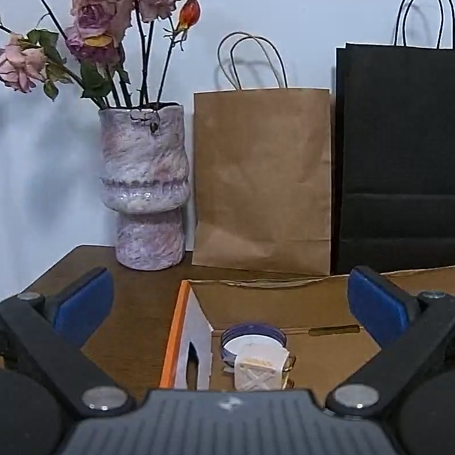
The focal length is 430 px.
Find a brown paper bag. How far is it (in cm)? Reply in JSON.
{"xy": [261, 144], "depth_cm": 60.8}
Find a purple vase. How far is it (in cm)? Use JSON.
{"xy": [146, 165], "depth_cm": 57.1}
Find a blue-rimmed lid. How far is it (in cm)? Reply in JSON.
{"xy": [255, 332], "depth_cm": 42.1}
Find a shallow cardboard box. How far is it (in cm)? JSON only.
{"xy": [328, 345], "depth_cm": 41.3}
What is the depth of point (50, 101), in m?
0.704
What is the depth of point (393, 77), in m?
0.527
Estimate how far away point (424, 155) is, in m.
0.533
